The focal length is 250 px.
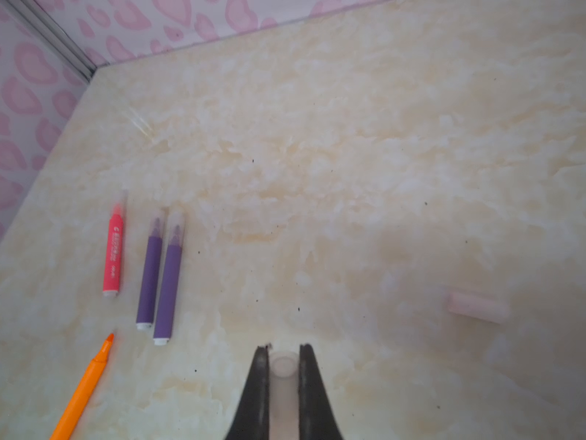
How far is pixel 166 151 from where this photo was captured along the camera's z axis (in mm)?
360

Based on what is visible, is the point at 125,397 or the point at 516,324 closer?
the point at 516,324

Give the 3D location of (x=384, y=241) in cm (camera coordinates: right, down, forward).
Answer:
(8.6, 2.0, 23.7)

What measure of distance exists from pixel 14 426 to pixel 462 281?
473mm

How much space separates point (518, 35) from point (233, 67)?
37.0cm

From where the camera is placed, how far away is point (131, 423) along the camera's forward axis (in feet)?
0.737

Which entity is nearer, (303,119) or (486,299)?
(486,299)

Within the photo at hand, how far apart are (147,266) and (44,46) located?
0.571m

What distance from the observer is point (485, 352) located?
0.620 feet

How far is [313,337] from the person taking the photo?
219 millimetres

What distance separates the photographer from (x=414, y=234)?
23.3 centimetres

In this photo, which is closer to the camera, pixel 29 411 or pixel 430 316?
pixel 430 316

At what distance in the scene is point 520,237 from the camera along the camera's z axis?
0.699ft

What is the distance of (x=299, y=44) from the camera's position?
37.9 centimetres

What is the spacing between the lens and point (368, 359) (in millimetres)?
203

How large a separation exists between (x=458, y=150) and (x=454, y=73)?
0.100 metres

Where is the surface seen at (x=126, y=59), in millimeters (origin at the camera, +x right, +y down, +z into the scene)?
(-376, -337, 535)
